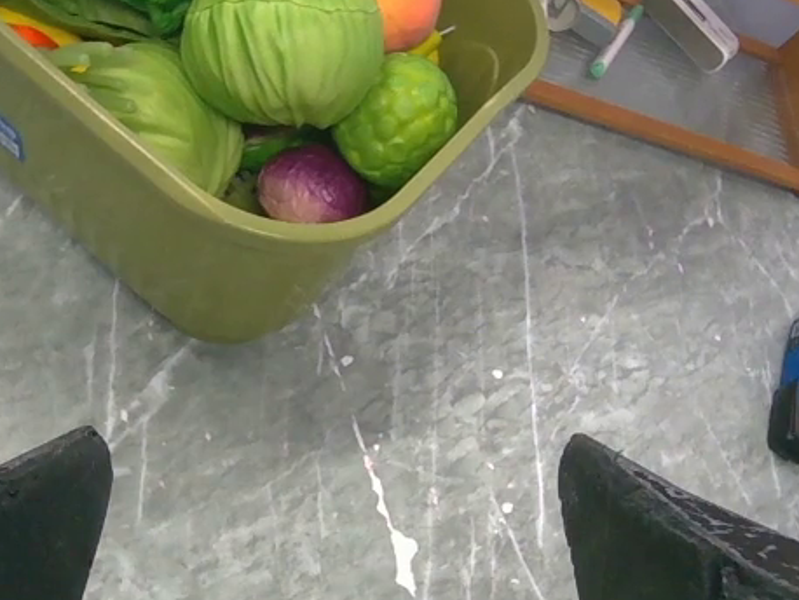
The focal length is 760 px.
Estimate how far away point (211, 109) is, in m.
0.39
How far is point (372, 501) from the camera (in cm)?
46.2
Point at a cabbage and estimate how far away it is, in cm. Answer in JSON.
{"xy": [283, 28], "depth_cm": 33.7}
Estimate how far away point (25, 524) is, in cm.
11.1
